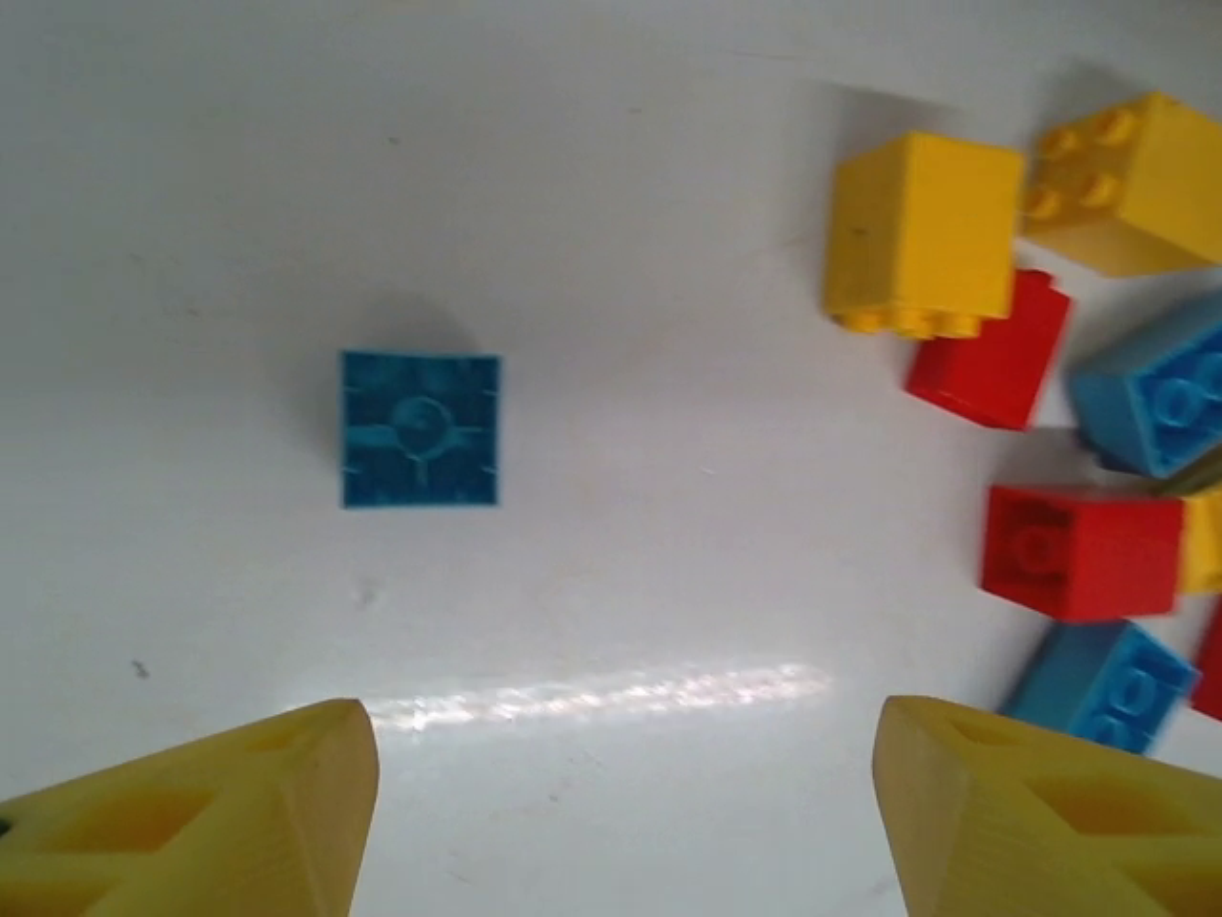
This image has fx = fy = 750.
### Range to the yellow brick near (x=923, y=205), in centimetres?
16.7 cm.

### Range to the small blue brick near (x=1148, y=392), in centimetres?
20.7 cm.

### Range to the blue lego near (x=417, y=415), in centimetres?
15.3 cm.

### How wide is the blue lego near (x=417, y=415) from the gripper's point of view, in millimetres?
31 mm.

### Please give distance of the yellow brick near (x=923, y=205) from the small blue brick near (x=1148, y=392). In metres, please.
0.097 m.

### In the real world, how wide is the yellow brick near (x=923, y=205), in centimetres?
4.2 cm.

